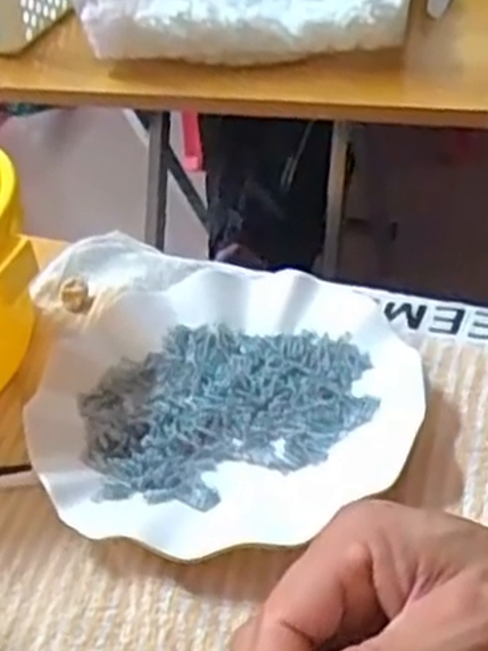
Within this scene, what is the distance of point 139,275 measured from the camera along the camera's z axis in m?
0.57

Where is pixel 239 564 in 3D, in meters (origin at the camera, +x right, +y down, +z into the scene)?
(-0.002, 0.096, 0.378)

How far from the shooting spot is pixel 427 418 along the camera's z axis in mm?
444

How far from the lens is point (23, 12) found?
847 mm

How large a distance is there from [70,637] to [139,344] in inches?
6.64

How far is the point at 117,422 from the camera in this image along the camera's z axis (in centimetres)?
45.6

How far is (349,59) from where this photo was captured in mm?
771

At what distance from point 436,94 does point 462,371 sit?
332 mm

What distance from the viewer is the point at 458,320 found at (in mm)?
516

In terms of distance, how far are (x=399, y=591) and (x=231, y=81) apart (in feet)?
1.85

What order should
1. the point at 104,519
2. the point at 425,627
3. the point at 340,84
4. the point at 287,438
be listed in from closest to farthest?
the point at 425,627 < the point at 104,519 < the point at 287,438 < the point at 340,84

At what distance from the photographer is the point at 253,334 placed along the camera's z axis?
1.652 feet

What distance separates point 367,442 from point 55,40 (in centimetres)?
61.8

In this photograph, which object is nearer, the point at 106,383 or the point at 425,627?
the point at 425,627

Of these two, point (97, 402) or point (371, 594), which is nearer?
point (371, 594)

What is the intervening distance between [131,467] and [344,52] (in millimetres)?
457

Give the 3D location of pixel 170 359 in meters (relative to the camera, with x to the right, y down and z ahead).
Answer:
(-0.038, 0.018, 0.493)

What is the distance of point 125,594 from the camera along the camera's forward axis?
392mm

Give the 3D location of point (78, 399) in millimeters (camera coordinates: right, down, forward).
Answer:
(-83, 37, 471)

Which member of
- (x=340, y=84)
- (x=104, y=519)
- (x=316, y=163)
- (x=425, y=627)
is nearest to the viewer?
(x=425, y=627)

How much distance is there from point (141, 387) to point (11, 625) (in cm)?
14.0

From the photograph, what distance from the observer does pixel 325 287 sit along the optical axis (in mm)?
517

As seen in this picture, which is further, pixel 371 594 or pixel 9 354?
pixel 9 354
